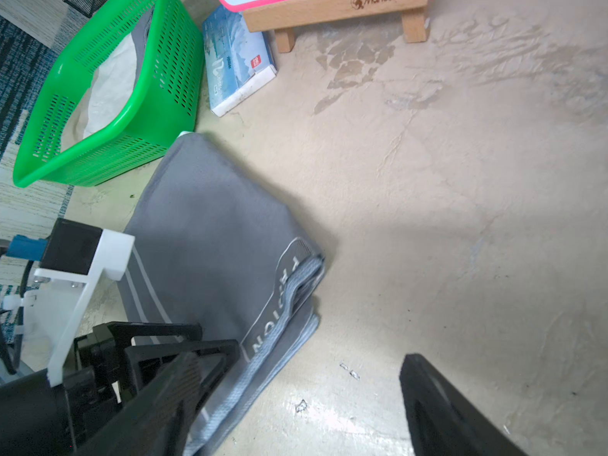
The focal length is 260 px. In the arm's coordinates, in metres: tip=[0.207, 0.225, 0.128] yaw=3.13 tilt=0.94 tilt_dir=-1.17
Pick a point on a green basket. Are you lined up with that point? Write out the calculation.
Green basket: pixel (158, 113)
Where the gripper would land if it went straight down: (377, 352)
Gap right in the picture ≈ -0.221 m
Gap up in the picture ≈ 0.242 m
Picture right, in the arm's axes = (cos(yaw), sin(yaw)) = (cos(3.13), sin(3.13)) = (-1.000, 0.012)
Picture up, in the arm's axes = (-sin(yaw), cos(yaw)) = (-0.012, -1.000)
Move = gap right × picture right + gap up × picture up = -0.221 × (-1.000, 0.012) + 0.242 × (-0.012, -1.000) = (0.218, -0.245) m
Goal = tip + move = (0.207, 0.225) + (0.218, -0.245) = (0.425, -0.020) m
Distance to move = √(0.218² + (-0.245)²) = 0.328 m
Lined up (within 0.02 m)? 0.328 ≥ 0.02, so no
